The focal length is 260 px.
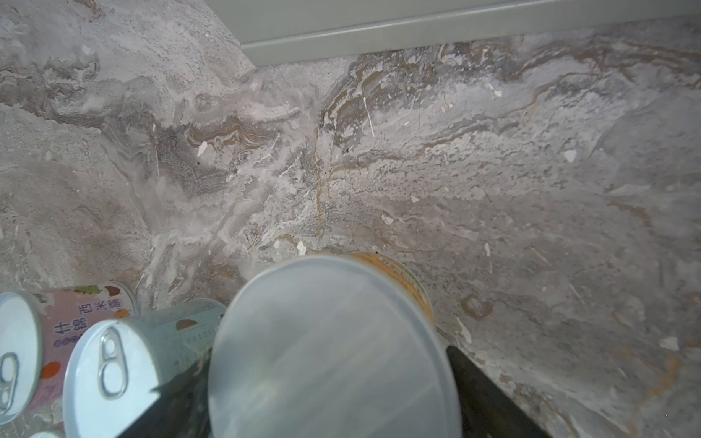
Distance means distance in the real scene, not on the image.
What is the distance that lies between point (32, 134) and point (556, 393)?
51.2 centimetres

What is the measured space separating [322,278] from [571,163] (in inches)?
5.54

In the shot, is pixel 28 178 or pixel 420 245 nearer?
pixel 420 245

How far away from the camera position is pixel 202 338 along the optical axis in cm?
14.5

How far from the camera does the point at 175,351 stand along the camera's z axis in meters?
0.128

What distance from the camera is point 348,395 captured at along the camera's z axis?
0.224 ft

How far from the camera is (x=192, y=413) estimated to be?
70 millimetres

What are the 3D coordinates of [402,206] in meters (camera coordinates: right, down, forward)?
(0.030, -0.007, 0.156)

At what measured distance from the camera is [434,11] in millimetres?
137

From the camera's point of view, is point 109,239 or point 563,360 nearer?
point 563,360

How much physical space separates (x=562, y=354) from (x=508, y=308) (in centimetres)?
2.8

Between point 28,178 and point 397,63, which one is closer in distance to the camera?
point 397,63

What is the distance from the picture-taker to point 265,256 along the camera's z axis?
0.175m

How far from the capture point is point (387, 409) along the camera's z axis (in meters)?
0.067

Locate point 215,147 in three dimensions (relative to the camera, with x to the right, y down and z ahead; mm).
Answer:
(-108, -54, 195)

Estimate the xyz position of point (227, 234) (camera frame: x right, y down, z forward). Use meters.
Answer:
(-0.092, 0.011, 0.184)

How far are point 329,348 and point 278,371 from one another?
1.6 centimetres

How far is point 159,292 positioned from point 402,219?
0.645ft

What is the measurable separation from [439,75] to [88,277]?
330 millimetres

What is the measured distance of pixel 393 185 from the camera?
158 mm

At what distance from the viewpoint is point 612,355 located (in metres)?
0.128

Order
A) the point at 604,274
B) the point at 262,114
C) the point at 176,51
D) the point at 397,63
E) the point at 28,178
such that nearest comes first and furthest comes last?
the point at 604,274 < the point at 397,63 < the point at 262,114 < the point at 176,51 < the point at 28,178

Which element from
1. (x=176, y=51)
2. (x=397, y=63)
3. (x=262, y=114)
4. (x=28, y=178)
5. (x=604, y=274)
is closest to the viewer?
(x=604, y=274)
